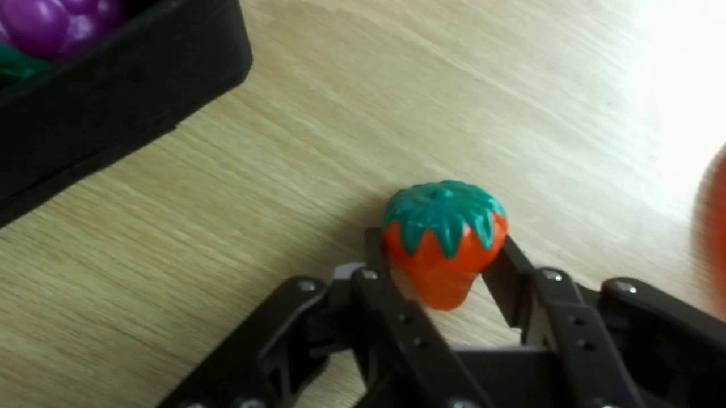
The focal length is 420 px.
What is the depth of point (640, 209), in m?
0.20
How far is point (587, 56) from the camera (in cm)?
19.6
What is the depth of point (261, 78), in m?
0.17
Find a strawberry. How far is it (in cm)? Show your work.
Location: (445, 249)
Opposite edges: (389, 200), (484, 269)
Size in the image = √((484 - 389)² + (269 - 200)²) = 117 px
Real size ≈ 4.2 cm
Distance = focal length × real size / size in the image = 420 × 4.2 / 117 = 15.1 cm
